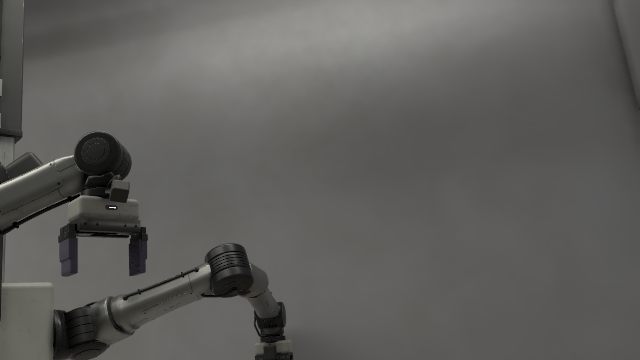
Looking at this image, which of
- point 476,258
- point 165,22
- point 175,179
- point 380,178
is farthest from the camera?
point 165,22

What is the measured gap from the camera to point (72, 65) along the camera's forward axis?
6.988 ft

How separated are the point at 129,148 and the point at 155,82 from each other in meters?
0.242

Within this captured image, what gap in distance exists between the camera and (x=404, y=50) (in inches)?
74.29

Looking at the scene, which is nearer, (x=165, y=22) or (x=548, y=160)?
(x=548, y=160)

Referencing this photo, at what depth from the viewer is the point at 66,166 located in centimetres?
92.5

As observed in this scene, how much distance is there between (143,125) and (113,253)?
434 mm

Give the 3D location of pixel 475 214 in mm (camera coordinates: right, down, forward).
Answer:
(447, 99, 1727)

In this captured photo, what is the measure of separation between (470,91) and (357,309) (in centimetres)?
73.3

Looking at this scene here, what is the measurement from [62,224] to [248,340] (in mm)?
752

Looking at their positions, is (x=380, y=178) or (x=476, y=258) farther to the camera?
(x=380, y=178)

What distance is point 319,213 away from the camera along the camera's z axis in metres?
1.822

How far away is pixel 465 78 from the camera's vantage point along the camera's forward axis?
5.990 feet

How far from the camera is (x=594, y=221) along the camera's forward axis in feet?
5.437

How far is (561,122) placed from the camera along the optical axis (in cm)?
173.7

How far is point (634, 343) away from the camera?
61.76 inches

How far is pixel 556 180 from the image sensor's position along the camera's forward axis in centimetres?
170.3

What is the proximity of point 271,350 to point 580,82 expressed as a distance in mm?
1167

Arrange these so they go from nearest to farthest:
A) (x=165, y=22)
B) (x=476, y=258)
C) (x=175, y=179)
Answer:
(x=476, y=258), (x=175, y=179), (x=165, y=22)

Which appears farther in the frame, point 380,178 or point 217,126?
point 217,126

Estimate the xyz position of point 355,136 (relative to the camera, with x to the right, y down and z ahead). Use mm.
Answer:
(110, -134, 1855)

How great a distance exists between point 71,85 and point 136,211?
136.2 cm

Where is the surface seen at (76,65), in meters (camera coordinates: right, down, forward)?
(-0.862, -0.405, 2.126)
